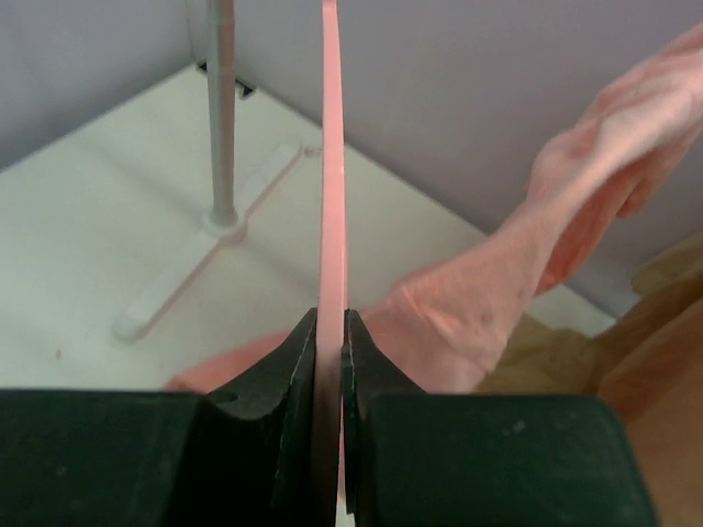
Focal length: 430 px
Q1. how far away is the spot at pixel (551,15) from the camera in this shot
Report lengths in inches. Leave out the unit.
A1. 17.3

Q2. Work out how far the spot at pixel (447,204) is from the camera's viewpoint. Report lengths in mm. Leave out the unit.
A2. 695

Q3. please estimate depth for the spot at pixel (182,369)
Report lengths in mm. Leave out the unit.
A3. 474

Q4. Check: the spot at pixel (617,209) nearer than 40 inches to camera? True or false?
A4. True

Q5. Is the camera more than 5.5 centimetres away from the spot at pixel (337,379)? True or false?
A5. True

